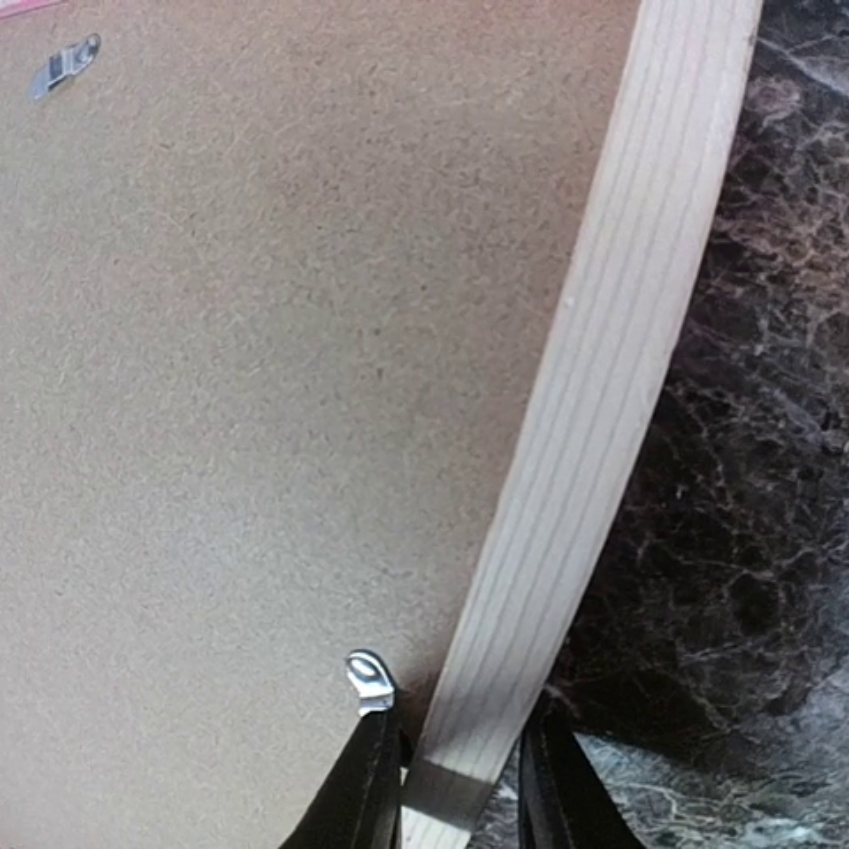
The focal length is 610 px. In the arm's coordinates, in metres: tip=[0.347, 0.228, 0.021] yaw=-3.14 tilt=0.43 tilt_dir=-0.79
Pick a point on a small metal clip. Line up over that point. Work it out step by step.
Small metal clip: pixel (73, 61)
Where the gripper would land: (465, 727)
Offset right in the picture ~ -0.098 m
Offset up in the picture ~ 0.136 m
Picture right, in the arm's axes = (cos(yaw), sin(yaw)) = (cos(-3.14), sin(-3.14)) = (-1.000, -0.002)
Picture up, in the arm's axes = (-sin(yaw), cos(yaw)) = (0.002, -1.000)
Move = offset right * picture right + offset up * picture up = -0.098 * (-1.000, -0.002) + 0.136 * (0.002, -1.000) = (0.098, -0.136) m
Target = tip + move = (0.347, 0.228) + (0.098, -0.136) = (0.445, 0.092) m
Length of the move = sqrt(0.098**2 + (-0.136)**2) = 0.168 m
Already lined up (within 0.02 m)? 0.168 >= 0.02, so no
